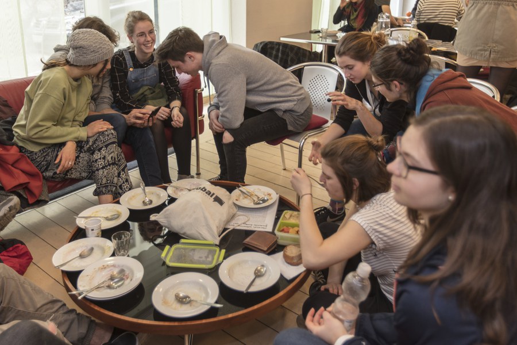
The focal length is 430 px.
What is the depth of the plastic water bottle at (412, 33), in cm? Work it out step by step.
Edge pixels: (413, 20), (410, 40)
Real size ≈ 19.3 cm
Apparent size = √((413 - 410)² + (40 - 20)²) = 20 px
Distance = focal length × real size / apparent size = 430 × 19.3 / 20 = 414.9 cm
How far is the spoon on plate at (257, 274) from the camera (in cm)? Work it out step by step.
Edge pixels: (266, 268), (243, 291)
Real size ≈ 11.8 cm
Apparent size = √((266 - 243)² + (291 - 268)²) = 33 px
Distance = focal length × real size / apparent size = 430 × 11.8 / 33 = 153.8 cm
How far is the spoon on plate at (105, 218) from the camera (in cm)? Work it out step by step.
Edge pixels: (74, 217), (120, 214)
Real size ≈ 20.5 cm
Apparent size = √((120 - 74)² + (217 - 214)²) = 46 px
Distance = focal length × real size / apparent size = 430 × 20.5 / 46 = 191.6 cm
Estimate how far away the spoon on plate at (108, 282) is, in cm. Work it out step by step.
Edge pixels: (77, 298), (125, 271)
Real size ≈ 19.5 cm
Apparent size = √((125 - 77)² + (298 - 271)²) = 55 px
Distance = focal length × real size / apparent size = 430 × 19.5 / 55 = 152.5 cm
